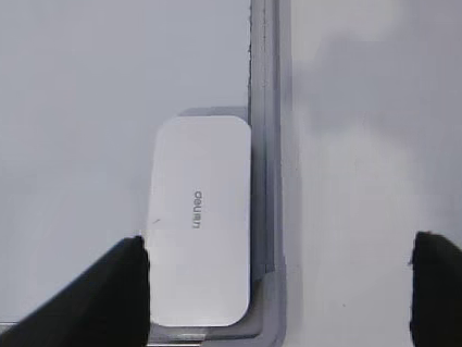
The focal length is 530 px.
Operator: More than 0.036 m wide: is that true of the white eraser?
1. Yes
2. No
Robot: 1
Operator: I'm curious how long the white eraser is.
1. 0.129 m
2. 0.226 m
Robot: 1
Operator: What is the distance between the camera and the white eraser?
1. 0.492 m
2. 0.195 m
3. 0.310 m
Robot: 3
